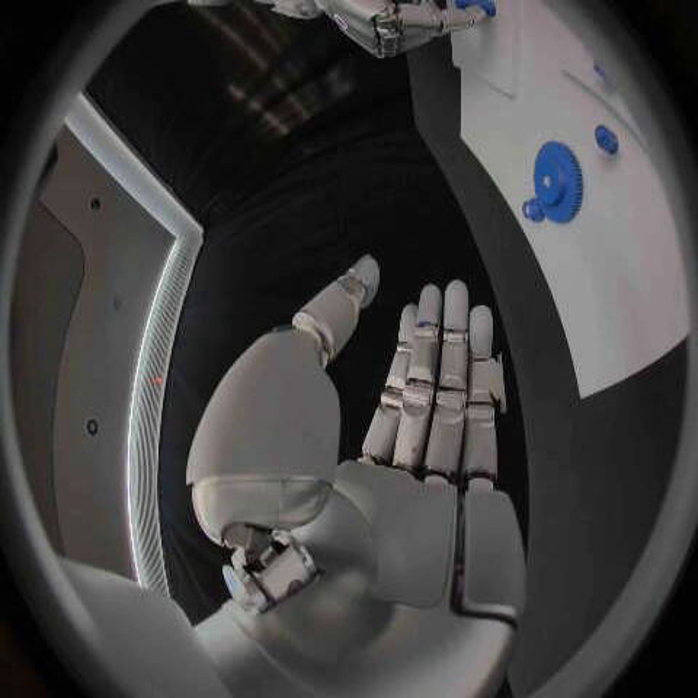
**Question:** Compare the depth of the spot at (213, 371) and the spot at (175, 341); which is closer to the camera?
A: the spot at (175, 341)
B: the spot at (213, 371)
**Answer:** B

**Question:** The spot at (194, 320) further away than the spot at (500, 261)?
A: Yes
B: No
**Answer:** A

**Question:** How far does the spot at (239, 242) lie from the point of view of this shot?
A: 26.7 inches
B: 41.9 inches
**Answer:** B

**Question:** Would you say the spot at (320, 186) lies more than 20 inches from where the camera is?
A: Yes
B: No
**Answer:** A

**Question:** What's the as-the-crow-flies distance from the spot at (320, 186) to the spot at (213, 371)?
A: 77.5 inches
B: 37.9 inches
**Answer:** B

